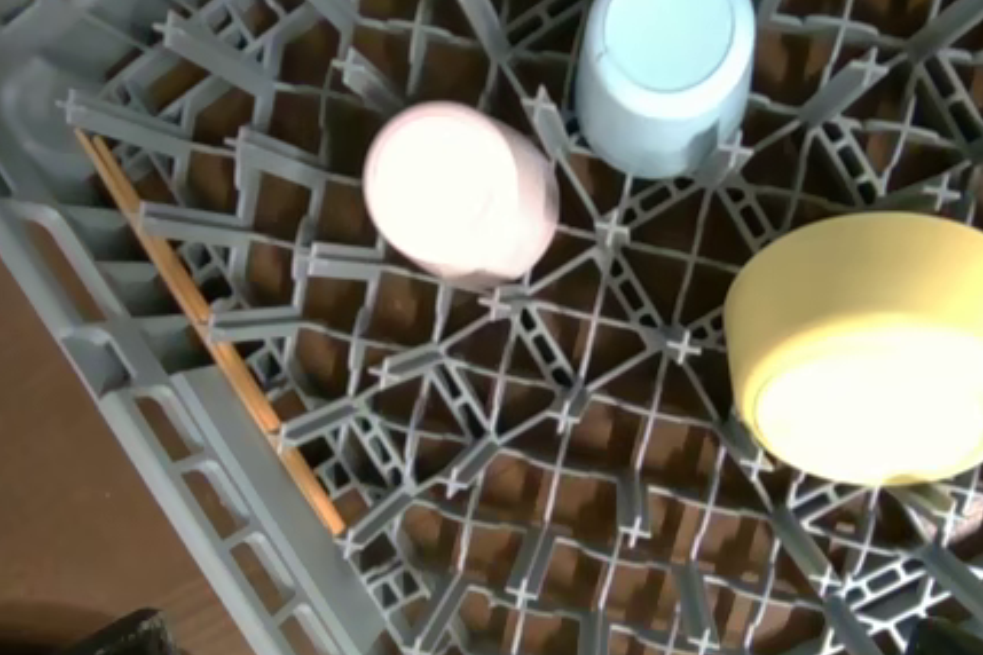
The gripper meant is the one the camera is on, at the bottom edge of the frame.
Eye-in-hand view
Q1. Could you work out how far sideways the hand has to go to line up with the yellow bowl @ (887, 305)?
A1. For the yellow bowl: 0.119 m right.

Q2. Along the approach direction, how far must the gripper still advance to reach the yellow bowl?
A2. Something like 0.163 m.

